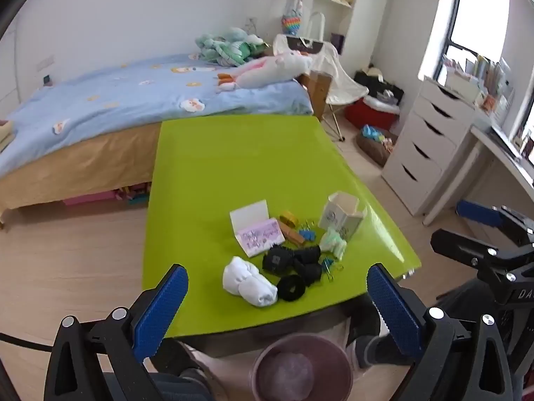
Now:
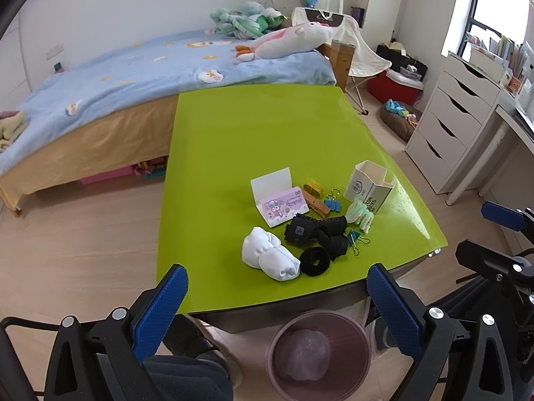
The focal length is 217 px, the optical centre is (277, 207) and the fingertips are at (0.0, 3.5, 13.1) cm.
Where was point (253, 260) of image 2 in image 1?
[233, 288]
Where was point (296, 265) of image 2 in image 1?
[273, 291]
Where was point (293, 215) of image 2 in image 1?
[270, 245]
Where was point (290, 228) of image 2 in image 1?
[267, 257]
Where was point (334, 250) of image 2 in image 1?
[309, 277]
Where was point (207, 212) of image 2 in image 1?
[189, 241]
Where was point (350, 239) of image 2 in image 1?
[324, 266]
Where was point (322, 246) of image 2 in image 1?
[297, 273]
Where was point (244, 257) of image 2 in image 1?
[225, 285]
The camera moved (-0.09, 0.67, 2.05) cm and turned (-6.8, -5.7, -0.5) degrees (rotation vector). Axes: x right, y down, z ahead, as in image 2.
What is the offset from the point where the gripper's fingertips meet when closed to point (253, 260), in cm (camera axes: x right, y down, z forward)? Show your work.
In image 1: (233, 288)
Lens distortion: small
Without the rotation = (233, 288) rotated by (6.8, 5.7, 0.5) degrees = (256, 259)
Shift in x = 256 - 253 = 3 px, too small to triangulate
Estimated depth ≈ 24.2 cm
Right of the camera ≈ -2.8 cm
Down from the camera ≈ 6.1 cm
From the fingertips = (right, down, depth) - fingertips = (-2.8, 6.1, 24.2) - (0.0, 3.5, 13.1) = (-2.8, 2.6, 11.1) cm
Is that point where the fingertips would close? no
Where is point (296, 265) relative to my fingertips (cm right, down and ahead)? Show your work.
In image 1: (273, 291)
Lens distortion: small
Without the rotation = (273, 291) rotated by (6.8, 5.7, 0.5) degrees = (294, 263)
Shift in x = 294 - 296 = -2 px, too small to triangulate
Estimated depth ≈ 23.6 cm
Right of the camera = (x - centre x) * depth / focal length = (296 - 277) * 23.6 / 217 = 2.1 cm
Down from the camera = (y - centre y) * depth / focal length = (265 - 207) * 23.6 / 217 = 6.3 cm
From the fingertips = (right, down, depth) - fingertips = (2.1, 6.3, 23.6) - (0.0, 3.5, 13.1) = (2.1, 2.8, 10.5) cm
Is that point where the fingertips would close? no
